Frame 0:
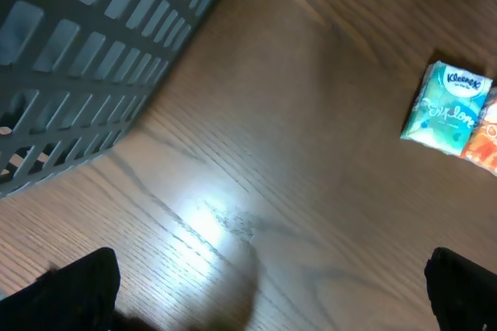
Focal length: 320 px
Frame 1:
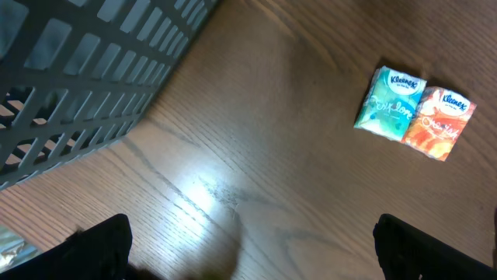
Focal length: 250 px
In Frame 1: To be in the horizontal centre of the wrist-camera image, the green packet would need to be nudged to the left.
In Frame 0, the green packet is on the right.
